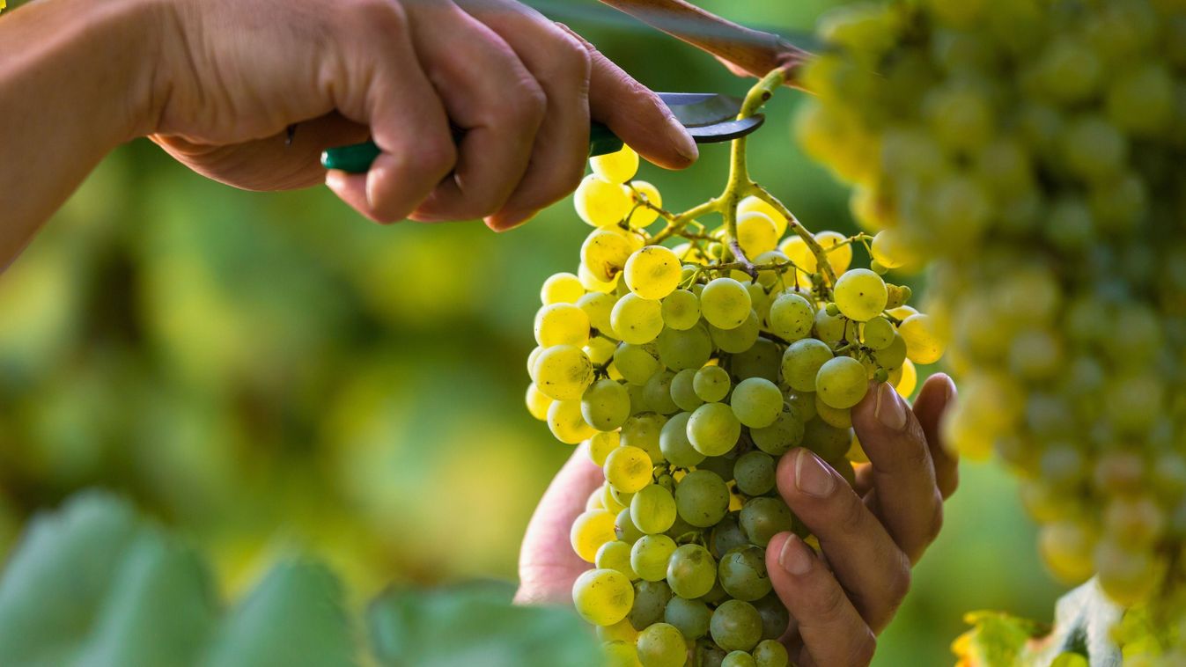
Give me the longest visible dimension of the green handle at 369,152. Give it in inches. Roughly is fine.
Answer:
4 inches
Estimate depth: the grape stem at 744,191. Give it in inches. Roughly is fine.
Answer:
25 inches
The grape stem at 744,191 to the green handle at 369,152, how far, in inches? Roughly is fine.
Answer:
6 inches
Range to the pruning shears at 602,142, in inches? Roughly is fine.
Answer:
25 inches
